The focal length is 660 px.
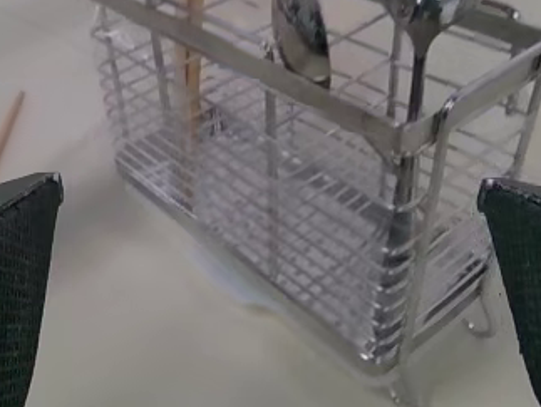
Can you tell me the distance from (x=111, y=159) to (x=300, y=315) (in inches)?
6.97

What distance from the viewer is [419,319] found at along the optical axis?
0.300m

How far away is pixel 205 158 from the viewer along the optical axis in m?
0.354

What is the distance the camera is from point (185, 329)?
0.320m

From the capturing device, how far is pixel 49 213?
9.3cm

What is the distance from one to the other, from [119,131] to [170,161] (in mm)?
34

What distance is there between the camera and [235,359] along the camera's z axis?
306 millimetres

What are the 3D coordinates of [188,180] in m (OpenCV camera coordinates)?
(-0.047, -0.013, 0.369)

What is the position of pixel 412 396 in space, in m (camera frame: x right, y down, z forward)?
(0.057, 0.079, 0.289)

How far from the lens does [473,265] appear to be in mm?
314

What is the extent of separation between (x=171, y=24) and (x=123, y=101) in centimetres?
10.5

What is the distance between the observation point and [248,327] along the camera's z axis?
321 mm

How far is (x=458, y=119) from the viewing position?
0.226m

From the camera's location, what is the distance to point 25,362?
0.265 feet

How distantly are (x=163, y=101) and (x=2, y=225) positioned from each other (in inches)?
10.85

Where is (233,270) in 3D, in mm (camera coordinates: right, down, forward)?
(-20, 35, 349)

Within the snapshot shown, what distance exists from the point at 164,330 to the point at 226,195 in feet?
0.259

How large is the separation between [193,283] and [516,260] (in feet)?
0.845
